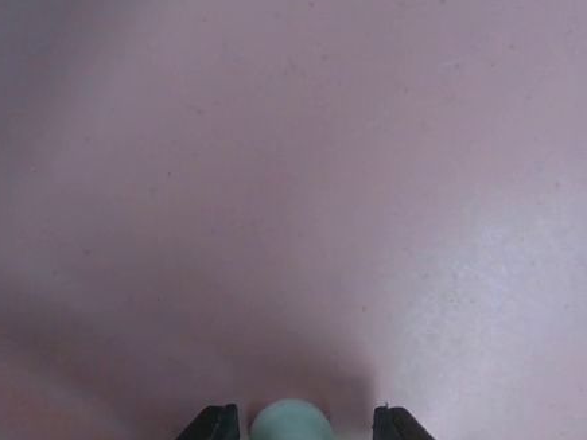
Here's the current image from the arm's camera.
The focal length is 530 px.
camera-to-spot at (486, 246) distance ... 9.6 cm
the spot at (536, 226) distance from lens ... 9.6 cm
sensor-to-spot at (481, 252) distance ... 9.6 cm
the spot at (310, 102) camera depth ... 9.1 cm
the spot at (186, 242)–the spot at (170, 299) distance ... 1.1 cm
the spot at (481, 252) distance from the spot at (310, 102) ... 4.1 cm
